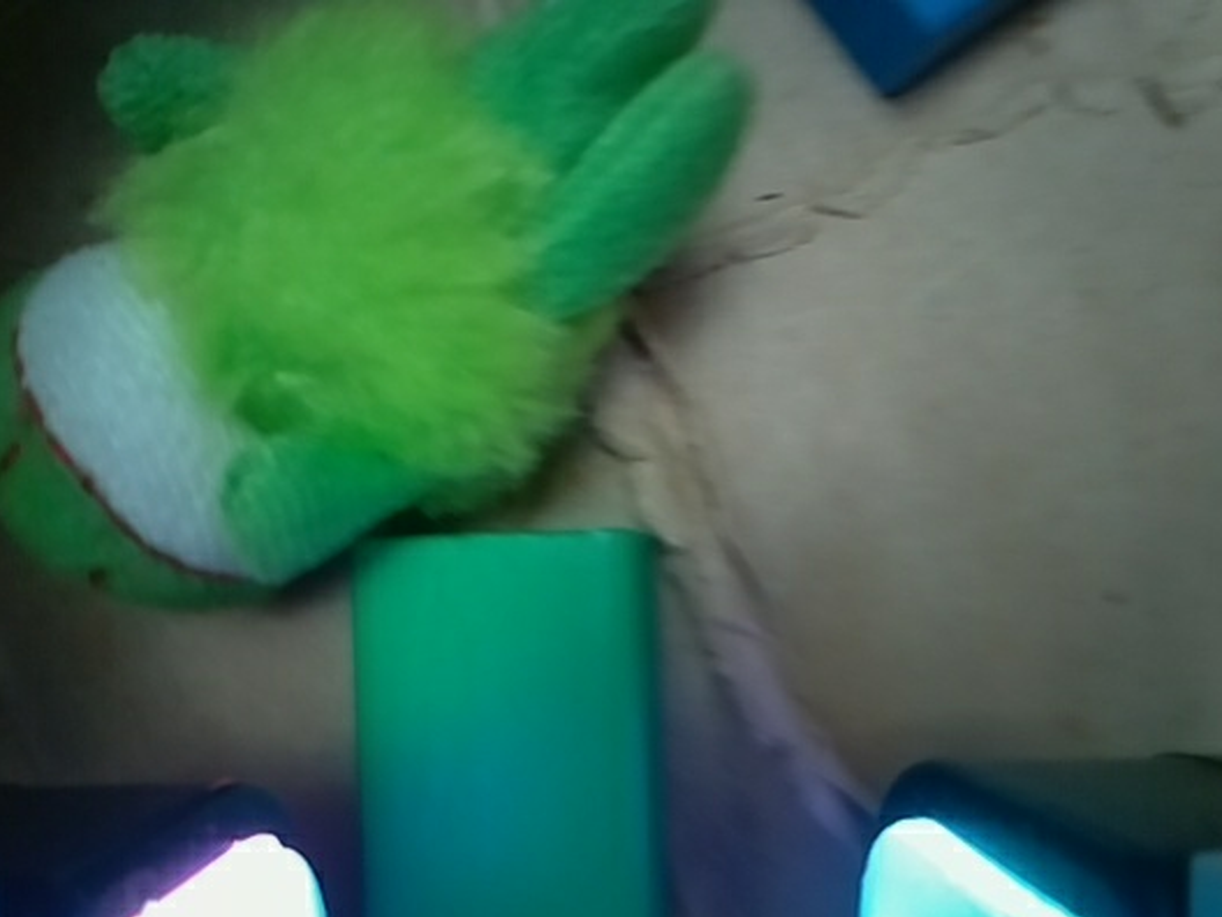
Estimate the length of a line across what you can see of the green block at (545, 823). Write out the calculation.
True size ≈ 3.3 cm
Endpoints: (365, 828), (658, 820)
Size in pixels = √((658 − 365)² + (828 − 820)²) = 293 px
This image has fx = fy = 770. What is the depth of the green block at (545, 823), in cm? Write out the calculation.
Depth = focal length × true size / size in pixels = 770 × 3.3 / 293 = 8.7 cm
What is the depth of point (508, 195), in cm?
6.7
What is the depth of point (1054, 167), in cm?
9.5
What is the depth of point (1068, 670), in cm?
9.6
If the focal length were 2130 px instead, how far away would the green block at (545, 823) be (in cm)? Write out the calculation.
Depth = focal length × true size / size in pixels = 2130 × 3.3 / 293 = 24.0 cm
